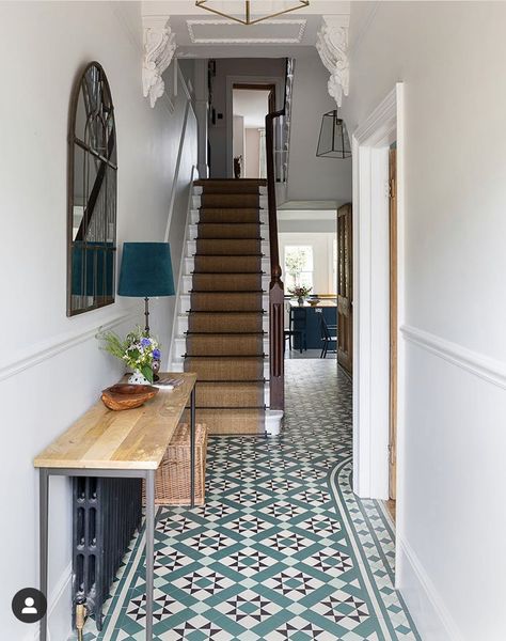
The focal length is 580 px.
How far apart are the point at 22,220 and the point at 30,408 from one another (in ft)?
2.03

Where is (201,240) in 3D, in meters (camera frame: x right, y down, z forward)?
(-0.60, -0.92, 6.73)

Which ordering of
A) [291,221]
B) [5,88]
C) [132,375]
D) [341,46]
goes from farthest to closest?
[291,221], [341,46], [132,375], [5,88]

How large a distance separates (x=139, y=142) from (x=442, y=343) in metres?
2.56

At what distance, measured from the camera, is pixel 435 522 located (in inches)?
87.7

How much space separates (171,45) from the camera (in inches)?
152

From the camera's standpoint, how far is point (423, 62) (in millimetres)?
2270

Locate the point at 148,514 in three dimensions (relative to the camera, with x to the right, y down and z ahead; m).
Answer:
(-0.35, 0.65, 1.96)

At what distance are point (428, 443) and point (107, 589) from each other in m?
1.50

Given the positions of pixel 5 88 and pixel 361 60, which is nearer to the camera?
pixel 5 88

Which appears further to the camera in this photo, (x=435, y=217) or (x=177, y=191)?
(x=177, y=191)

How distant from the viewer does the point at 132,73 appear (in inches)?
138

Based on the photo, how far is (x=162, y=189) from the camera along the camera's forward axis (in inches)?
193

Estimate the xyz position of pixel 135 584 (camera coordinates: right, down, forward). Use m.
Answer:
(-0.54, 1.21, 2.66)

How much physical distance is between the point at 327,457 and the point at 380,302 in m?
1.47

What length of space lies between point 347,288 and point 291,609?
19.5 ft

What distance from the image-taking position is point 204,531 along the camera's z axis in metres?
3.22

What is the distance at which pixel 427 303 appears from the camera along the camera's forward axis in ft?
7.46

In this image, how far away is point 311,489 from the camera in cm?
381

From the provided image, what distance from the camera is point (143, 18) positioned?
3621 millimetres

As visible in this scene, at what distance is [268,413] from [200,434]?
1.51m

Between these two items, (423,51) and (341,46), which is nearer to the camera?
(423,51)

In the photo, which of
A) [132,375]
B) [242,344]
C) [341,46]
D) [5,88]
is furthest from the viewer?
[242,344]
